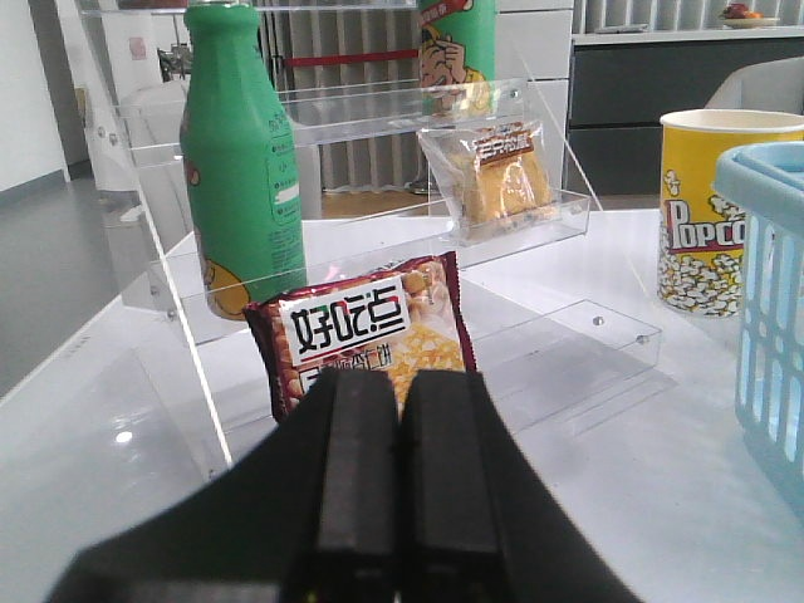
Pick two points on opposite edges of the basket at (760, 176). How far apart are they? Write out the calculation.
Physical span ~ 19.8 cm
Opposite edges: (758, 145), (758, 464)
Apparent span = 464 - 145 = 319 px
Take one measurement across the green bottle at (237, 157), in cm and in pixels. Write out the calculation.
Physical span ~ 6.2 cm
Opposite edges: (185, 165), (293, 149)
Apparent span = sqrt((293 - 185)**2 + (165 - 149)**2) = 109 px
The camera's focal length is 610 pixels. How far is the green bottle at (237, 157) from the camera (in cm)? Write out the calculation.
Depth = focal length * physical span / apparent span = 610 * 6.2 / 109 = 34.7 cm
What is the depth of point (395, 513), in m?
0.079
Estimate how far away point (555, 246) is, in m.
0.784
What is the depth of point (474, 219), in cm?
47.7
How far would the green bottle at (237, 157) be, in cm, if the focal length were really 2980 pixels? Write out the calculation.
Depth = focal length * physical span / apparent span = 2980 * 6.2 / 109 = 169.5 cm
